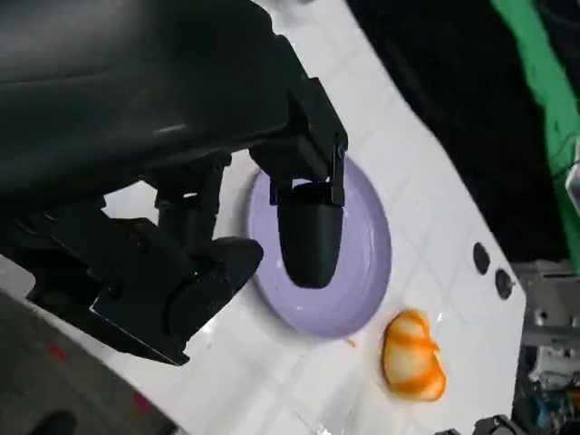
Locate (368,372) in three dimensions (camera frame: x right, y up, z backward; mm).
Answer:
(83, -175, -402)

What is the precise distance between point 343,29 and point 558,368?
7.153ft

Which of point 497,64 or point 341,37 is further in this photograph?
point 497,64

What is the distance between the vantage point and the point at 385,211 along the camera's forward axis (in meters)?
0.484

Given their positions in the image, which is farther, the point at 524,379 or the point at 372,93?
the point at 524,379

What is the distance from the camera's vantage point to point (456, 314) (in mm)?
551

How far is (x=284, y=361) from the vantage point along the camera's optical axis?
33.2cm

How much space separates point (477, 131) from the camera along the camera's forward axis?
33.72 inches

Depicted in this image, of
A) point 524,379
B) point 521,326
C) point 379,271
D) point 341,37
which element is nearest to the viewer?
point 379,271

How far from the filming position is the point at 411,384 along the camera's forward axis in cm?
40.0

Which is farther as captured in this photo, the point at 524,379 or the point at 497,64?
the point at 524,379

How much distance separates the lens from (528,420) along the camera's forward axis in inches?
41.52

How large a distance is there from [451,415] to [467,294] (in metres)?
0.189

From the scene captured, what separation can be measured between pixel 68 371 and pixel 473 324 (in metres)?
0.807

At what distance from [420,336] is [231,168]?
29.7cm

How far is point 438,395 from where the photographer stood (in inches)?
15.81

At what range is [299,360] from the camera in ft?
1.130

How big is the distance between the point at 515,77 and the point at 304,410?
0.775 meters

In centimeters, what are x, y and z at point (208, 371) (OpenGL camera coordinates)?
(-6.9, -12.3, -28.5)

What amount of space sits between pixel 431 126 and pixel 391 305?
616 mm

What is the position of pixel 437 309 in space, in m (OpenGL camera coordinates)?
(0.208, -0.133, -0.520)

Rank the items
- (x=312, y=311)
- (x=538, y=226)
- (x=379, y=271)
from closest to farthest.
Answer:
(x=312, y=311), (x=379, y=271), (x=538, y=226)

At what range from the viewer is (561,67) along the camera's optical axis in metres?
0.884
